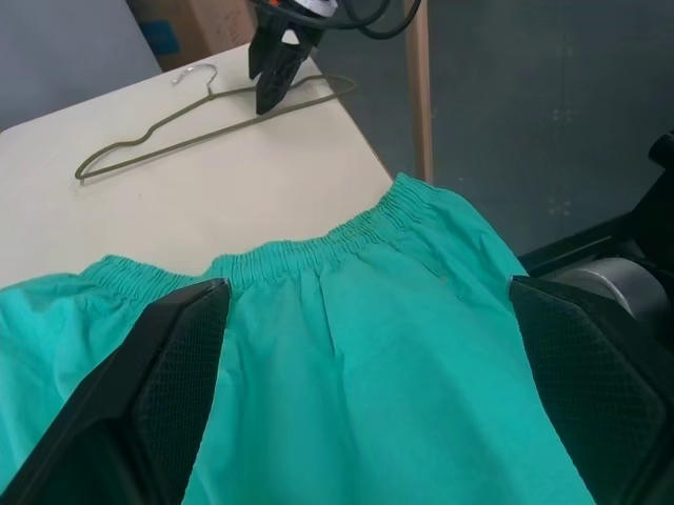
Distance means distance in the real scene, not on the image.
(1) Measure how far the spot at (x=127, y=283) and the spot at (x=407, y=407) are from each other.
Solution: around 17.7 centimeters
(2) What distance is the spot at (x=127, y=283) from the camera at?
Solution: around 24.4 centimeters
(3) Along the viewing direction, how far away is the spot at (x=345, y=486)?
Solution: around 15.2 centimeters
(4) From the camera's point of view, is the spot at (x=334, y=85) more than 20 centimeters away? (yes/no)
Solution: yes
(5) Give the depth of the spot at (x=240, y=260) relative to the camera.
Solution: around 24.4 centimeters
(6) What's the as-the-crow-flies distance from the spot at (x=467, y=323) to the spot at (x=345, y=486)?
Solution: around 8.6 centimeters
